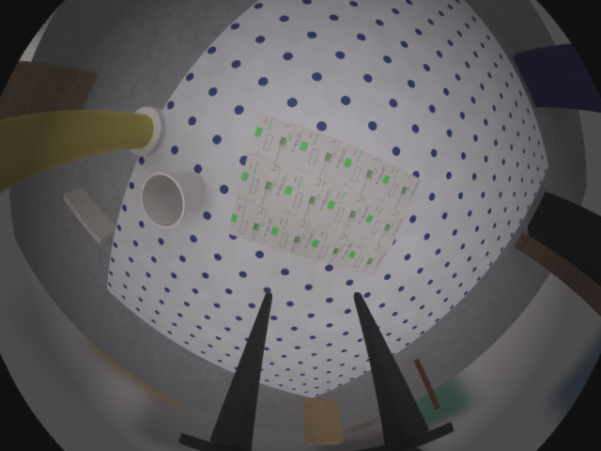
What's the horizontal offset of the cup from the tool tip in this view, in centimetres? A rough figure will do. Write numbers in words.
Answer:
Left: twenty-three centimetres
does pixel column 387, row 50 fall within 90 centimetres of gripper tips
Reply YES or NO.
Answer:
YES
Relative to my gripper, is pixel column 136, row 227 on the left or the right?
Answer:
Left
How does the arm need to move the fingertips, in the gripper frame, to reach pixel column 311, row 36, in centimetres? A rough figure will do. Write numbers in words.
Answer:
Right: one centimetre; up: thirty-one centimetres; forward: twenty centimetres
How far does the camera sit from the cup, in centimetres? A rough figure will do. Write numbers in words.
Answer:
Twenty-eight centimetres
